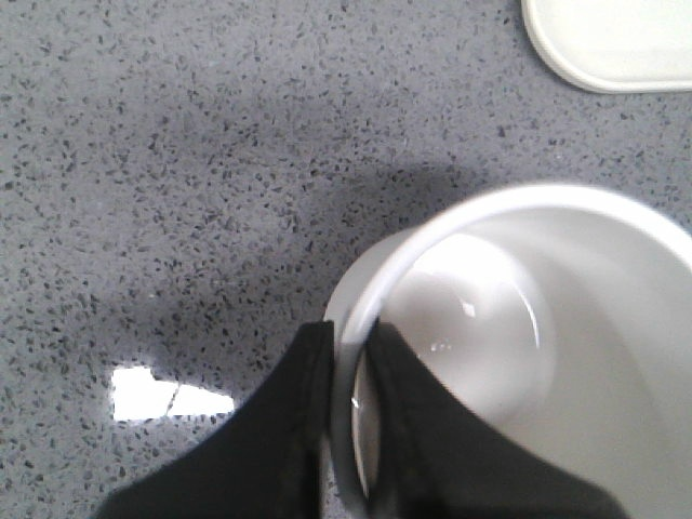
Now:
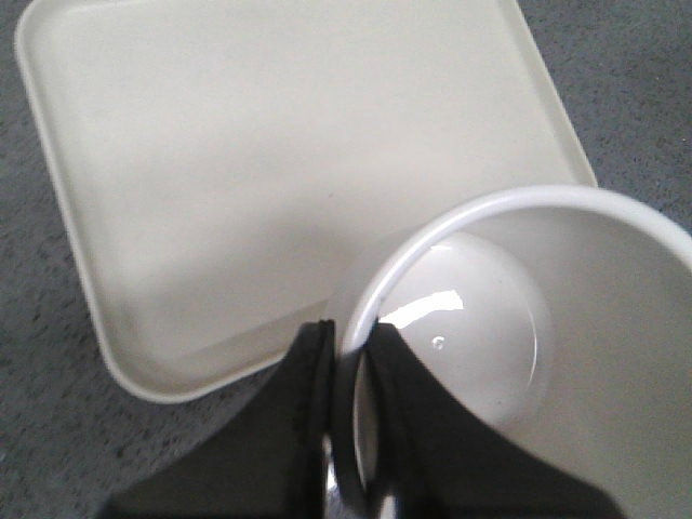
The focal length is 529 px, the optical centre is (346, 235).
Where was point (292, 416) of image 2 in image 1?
on the gripper
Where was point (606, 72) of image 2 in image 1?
out of view
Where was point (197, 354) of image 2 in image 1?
[608, 57]
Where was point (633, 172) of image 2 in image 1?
out of view
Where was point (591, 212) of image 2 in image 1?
moved
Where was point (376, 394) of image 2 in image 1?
on the gripper
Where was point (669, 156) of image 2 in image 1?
out of view
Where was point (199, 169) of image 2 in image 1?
out of view
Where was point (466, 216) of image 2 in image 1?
moved
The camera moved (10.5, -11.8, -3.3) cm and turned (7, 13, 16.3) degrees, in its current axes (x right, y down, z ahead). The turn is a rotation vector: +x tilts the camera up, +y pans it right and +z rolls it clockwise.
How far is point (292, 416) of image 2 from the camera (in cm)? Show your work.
Match in image 1: it moves with the camera, so can't triangulate
Depth: about 7.8 cm
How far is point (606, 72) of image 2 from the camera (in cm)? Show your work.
Match in image 1: out of view, so can't triangulate
Depth: about 39.3 cm
